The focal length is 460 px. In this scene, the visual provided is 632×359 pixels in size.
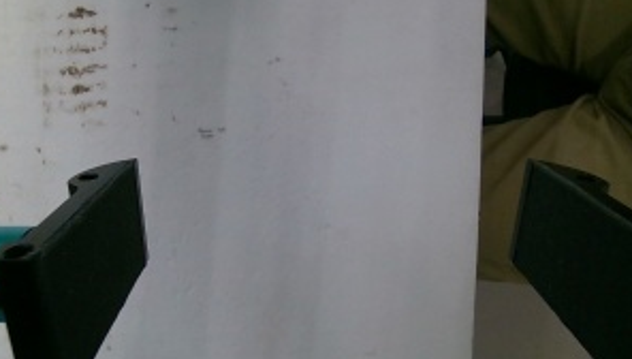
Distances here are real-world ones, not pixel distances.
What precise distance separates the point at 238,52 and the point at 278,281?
137 mm

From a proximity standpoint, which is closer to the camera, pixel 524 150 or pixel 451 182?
pixel 451 182

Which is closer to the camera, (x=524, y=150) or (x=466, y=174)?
(x=466, y=174)

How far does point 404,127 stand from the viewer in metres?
0.27

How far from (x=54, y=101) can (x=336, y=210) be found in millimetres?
180

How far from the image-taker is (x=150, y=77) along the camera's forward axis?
0.27 m

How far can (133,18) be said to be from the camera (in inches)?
10.36

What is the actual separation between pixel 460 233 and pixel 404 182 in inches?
1.76

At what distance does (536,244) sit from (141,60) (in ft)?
0.77

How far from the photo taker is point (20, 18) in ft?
0.85

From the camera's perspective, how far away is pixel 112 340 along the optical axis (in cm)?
27.4

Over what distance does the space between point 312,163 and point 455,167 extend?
0.08 metres

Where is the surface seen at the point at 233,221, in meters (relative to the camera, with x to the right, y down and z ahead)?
(-0.049, 0.025, 0.272)

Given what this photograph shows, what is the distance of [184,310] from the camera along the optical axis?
0.28m

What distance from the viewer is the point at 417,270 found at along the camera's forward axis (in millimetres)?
278

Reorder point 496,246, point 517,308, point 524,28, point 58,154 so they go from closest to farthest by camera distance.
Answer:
point 58,154 < point 496,246 < point 524,28 < point 517,308

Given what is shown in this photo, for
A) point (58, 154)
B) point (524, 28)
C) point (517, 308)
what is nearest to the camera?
point (58, 154)

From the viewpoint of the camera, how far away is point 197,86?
0.875 ft

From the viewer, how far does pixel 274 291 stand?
27.6 cm

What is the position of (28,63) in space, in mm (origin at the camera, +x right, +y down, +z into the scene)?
(-171, -69, 262)

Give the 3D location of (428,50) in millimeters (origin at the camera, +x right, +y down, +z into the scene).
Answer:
(64, -75, 271)

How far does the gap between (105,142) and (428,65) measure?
19.5cm
